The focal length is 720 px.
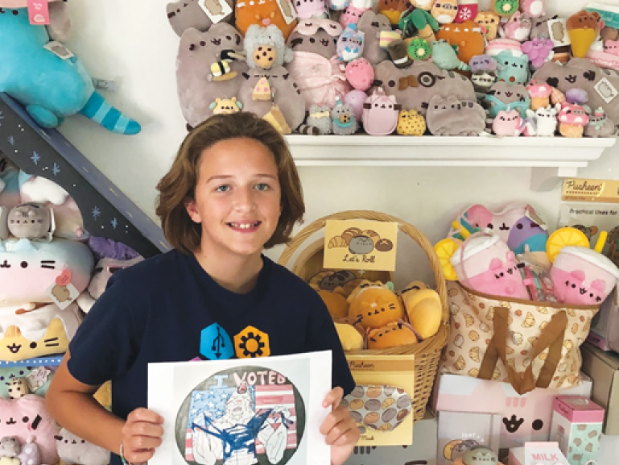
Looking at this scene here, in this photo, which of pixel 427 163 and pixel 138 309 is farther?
pixel 427 163

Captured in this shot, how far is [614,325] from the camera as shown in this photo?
1.68 metres

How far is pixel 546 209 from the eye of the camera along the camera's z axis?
73.9 inches

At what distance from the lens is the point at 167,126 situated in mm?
1681

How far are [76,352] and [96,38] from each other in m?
0.85

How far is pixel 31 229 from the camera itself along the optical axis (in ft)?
4.52

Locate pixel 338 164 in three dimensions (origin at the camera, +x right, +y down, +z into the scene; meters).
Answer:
(0.06, -0.15, 1.61)

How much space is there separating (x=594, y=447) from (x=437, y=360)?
1.46 ft

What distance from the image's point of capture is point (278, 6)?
160 cm

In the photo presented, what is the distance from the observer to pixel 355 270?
1718mm

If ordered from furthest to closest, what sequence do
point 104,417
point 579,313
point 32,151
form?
point 579,313
point 32,151
point 104,417

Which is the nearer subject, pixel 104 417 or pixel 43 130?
pixel 104 417

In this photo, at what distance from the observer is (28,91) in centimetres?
145

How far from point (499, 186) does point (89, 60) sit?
3.41 ft

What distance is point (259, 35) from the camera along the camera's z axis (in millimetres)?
1564

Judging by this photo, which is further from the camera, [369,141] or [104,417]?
[369,141]

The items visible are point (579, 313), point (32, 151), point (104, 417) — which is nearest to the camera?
point (104, 417)

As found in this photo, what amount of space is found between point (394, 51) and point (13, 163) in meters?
0.86

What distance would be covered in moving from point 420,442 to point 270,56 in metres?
0.91

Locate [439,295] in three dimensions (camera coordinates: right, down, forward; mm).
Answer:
(279, 135, 1542)

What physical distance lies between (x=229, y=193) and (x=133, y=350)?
0.28 meters

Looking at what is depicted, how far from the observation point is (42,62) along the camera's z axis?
1.46 meters

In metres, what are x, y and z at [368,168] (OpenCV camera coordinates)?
(0.14, -0.16, 1.78)
